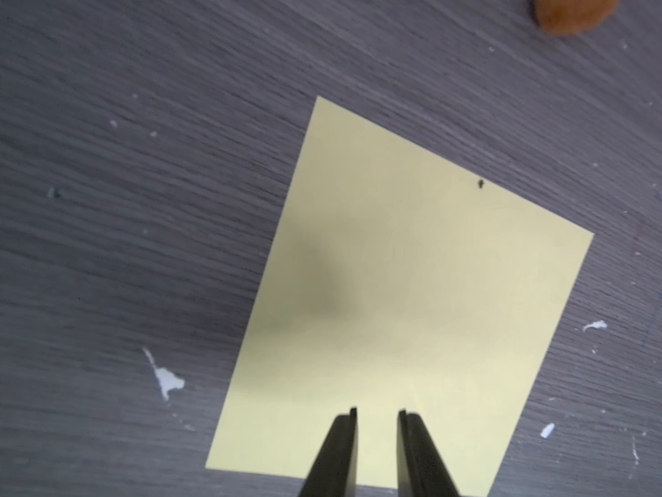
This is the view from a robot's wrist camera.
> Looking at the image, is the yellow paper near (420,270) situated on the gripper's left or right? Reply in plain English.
In this image, the yellow paper near (420,270) sits on the gripper's right.
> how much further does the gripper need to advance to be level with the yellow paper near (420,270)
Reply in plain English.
To be level with the yellow paper near (420,270), the gripper must still advance 5.4 cm.
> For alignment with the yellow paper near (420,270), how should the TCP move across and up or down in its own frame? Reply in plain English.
To line the gripper up with the yellow paper near (420,270) in its own frame, it should move 2.3 cm right and 2.7 cm up.
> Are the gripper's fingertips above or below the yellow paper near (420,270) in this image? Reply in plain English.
In the image, the gripper's fingertips are below the yellow paper near (420,270).
